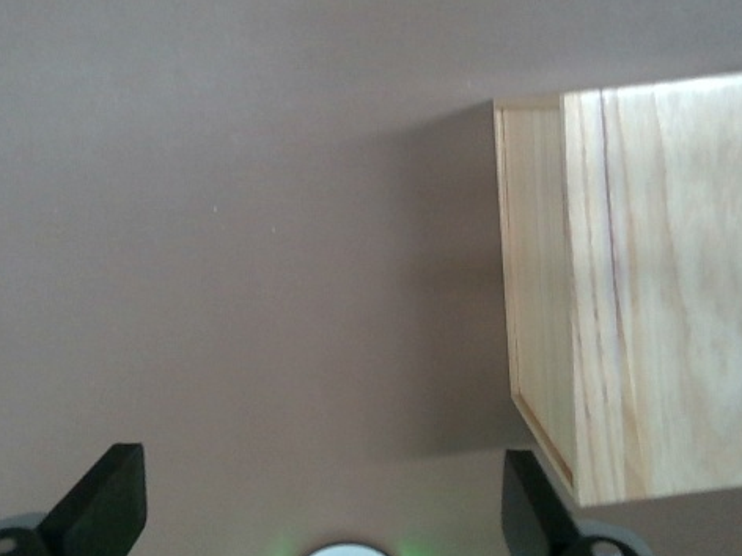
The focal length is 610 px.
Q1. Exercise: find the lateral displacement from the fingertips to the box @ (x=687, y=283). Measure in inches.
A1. Right 10.4 in.

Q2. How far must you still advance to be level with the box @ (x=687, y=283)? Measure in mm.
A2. Around 313 mm.

